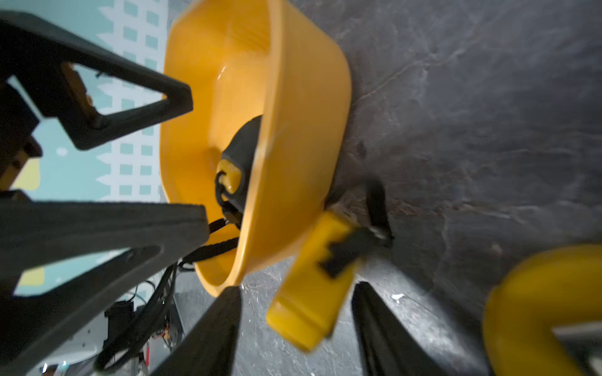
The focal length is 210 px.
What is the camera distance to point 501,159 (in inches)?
3.09

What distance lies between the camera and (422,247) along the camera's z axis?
0.098m

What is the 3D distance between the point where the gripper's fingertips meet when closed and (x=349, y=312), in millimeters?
51

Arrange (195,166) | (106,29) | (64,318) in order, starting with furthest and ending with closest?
(106,29), (195,166), (64,318)

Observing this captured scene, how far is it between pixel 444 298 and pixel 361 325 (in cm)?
4.0

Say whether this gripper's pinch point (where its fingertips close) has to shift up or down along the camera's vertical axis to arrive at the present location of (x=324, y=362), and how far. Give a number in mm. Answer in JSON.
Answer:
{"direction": "down", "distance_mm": 64}

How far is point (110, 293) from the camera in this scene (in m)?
0.074

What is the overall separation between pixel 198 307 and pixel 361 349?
353 mm

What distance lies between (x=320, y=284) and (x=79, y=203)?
0.273ft

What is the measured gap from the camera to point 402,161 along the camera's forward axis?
0.106 m

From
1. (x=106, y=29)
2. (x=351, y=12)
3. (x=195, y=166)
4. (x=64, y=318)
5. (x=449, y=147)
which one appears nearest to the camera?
(x=64, y=318)

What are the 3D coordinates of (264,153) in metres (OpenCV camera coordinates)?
(-0.012, -0.010, 0.081)

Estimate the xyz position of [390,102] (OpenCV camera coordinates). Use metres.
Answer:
(0.049, -0.039, 0.110)

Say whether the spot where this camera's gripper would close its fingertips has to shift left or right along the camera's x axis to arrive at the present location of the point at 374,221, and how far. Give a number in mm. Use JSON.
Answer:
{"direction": "right", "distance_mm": 43}

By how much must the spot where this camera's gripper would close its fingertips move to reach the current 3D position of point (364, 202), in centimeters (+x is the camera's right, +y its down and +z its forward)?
(3.9, -4.0, 2.6)

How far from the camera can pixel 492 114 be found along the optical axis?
0.081 metres

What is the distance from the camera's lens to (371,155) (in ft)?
0.389

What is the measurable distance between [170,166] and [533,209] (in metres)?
0.305

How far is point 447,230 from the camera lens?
9.1cm

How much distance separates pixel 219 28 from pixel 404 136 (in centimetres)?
18.8

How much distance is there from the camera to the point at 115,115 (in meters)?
0.149

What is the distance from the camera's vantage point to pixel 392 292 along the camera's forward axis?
0.109 m

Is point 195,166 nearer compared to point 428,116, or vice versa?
point 428,116

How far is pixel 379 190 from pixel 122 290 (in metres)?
0.119

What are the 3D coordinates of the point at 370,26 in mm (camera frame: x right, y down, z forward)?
(42, -83, 120)

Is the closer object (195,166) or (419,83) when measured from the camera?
(419,83)

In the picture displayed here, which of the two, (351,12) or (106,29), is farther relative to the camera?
(106,29)
